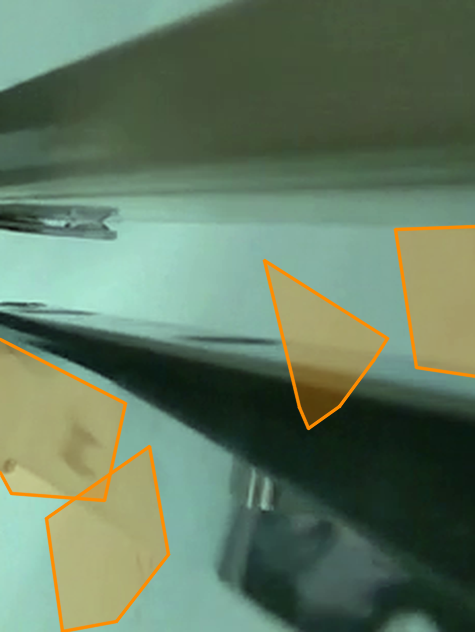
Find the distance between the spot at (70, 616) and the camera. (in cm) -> about 19 cm
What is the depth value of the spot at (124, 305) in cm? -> about 20 cm
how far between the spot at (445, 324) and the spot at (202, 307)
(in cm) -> about 6 cm
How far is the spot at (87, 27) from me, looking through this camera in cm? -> about 21 cm
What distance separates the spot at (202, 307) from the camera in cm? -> about 20 cm
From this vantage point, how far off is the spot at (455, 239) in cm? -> about 20 cm
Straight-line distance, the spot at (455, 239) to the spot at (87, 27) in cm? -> about 11 cm
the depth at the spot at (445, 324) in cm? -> about 20 cm
